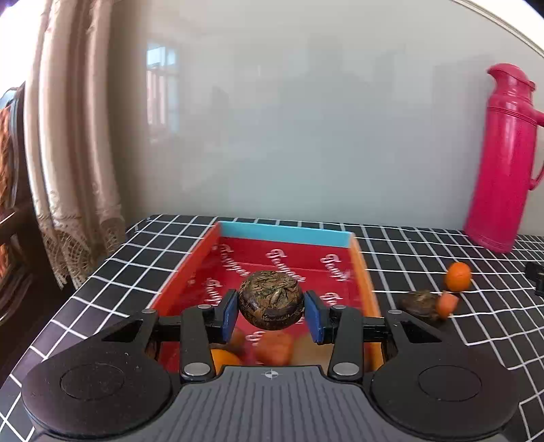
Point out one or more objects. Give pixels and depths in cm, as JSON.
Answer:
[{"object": "shallow red cardboard box", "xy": [272, 262], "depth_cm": 33.4}, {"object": "dark brown wrinkled round fruit", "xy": [271, 299], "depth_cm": 13.1}]

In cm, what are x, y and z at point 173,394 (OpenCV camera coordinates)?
(-2.4, 4.0, 5.0)

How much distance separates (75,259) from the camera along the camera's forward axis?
42.1 centimetres

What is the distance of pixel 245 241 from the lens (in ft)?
1.074

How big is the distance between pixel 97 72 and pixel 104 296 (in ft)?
1.421

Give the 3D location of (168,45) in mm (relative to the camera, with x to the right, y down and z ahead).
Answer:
(-214, -391, 386)

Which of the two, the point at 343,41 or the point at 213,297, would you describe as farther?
the point at 343,41

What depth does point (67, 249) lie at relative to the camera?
406 mm

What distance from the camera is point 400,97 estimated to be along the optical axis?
0.392 metres

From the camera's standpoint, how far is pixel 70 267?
420mm

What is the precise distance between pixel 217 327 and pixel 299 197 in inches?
17.01

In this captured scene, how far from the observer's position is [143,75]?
0.416 m

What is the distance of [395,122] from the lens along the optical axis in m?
0.417

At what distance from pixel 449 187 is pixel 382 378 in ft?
1.820

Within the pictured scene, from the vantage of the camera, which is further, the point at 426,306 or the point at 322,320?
the point at 426,306

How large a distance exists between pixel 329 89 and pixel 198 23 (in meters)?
0.303

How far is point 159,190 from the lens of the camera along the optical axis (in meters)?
0.528

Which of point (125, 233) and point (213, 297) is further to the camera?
point (125, 233)
